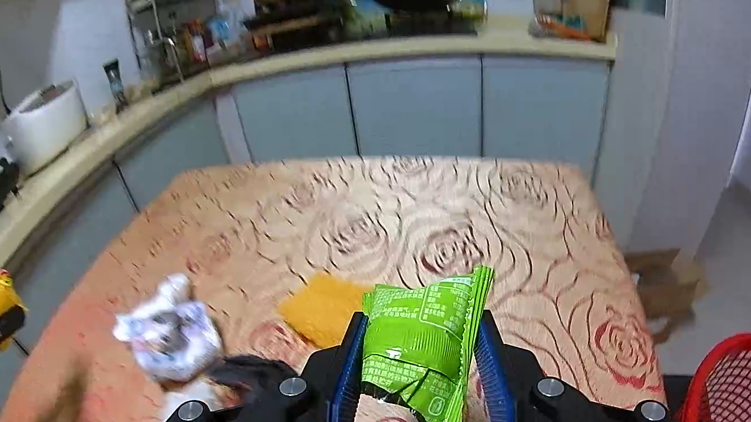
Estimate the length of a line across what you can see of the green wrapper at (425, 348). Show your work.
Actual size ≈ 3.4 cm
Endpoints: (365, 336), (472, 358)
Size in the image = √((472 - 365)² + (358 - 336)²) = 109 px
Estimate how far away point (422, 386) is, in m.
0.092
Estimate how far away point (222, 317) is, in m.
0.263
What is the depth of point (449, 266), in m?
0.297
